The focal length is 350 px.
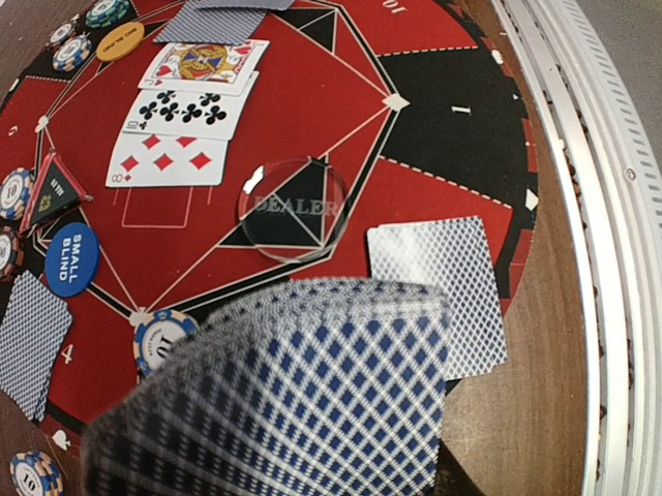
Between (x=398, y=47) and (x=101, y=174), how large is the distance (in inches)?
9.05

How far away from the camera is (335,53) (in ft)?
0.721

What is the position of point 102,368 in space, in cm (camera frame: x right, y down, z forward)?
(-13.9, 6.5, 16.5)

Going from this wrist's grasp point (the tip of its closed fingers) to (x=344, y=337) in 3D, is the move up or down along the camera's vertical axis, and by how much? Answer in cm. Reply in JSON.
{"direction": "up", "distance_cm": 4.1}

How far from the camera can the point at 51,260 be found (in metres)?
0.175

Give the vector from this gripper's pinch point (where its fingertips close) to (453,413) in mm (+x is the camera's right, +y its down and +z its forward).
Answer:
(60, 31, 75)

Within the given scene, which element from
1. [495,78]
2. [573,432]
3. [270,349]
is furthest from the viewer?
[495,78]

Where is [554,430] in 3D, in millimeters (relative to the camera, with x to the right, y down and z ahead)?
(130, 104, 165)

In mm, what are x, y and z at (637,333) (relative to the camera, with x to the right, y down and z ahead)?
(208, 53, 179)

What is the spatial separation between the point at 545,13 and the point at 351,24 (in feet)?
0.686

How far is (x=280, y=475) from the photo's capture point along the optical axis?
55 millimetres

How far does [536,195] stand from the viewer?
0.198 m

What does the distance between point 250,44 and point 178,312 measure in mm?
194

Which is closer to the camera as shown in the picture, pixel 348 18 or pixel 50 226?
pixel 50 226

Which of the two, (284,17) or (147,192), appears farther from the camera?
(284,17)

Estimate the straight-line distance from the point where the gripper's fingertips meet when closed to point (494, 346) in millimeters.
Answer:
113

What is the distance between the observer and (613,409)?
0.167 meters

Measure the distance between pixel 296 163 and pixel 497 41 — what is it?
208mm

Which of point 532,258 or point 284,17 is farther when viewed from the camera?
point 284,17

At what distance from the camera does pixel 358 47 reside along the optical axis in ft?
0.729

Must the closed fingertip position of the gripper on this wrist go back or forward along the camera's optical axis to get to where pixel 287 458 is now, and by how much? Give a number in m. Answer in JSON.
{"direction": "back", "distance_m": 0.039}

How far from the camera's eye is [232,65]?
8.26 inches

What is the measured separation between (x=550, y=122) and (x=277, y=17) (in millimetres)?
228

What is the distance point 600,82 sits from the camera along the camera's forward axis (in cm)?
23.0

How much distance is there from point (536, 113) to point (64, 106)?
1.239ft

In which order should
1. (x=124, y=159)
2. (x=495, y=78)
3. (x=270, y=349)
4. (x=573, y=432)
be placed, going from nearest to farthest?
(x=270, y=349) < (x=573, y=432) < (x=124, y=159) < (x=495, y=78)

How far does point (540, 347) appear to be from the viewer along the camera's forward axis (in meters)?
0.177
